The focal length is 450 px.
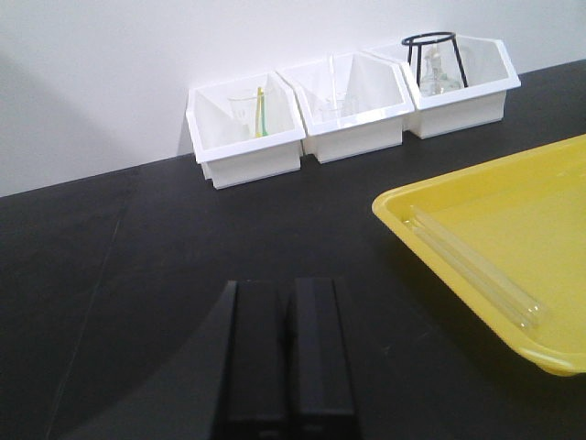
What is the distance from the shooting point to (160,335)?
1.299 feet

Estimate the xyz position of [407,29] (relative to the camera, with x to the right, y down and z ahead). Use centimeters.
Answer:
(22.5, -31.1, 82.6)

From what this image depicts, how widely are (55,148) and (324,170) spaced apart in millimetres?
486

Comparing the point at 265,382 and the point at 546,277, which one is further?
the point at 546,277

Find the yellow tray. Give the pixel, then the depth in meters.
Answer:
(540, 206), 0.458 meters

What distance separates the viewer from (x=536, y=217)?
1.453 ft

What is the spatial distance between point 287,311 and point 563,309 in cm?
31.2

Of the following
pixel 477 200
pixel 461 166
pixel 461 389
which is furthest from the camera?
pixel 461 166

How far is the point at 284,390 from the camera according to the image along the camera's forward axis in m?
0.079

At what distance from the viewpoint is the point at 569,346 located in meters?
0.302

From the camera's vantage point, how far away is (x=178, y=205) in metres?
0.638

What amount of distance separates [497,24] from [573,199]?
1.712 feet

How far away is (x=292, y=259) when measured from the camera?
463mm

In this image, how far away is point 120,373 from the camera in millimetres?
365

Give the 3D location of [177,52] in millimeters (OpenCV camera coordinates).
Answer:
(-182, -252, 771)

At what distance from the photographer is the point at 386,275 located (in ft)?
1.336

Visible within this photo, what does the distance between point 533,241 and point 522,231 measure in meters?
0.018

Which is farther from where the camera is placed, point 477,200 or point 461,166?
point 461,166
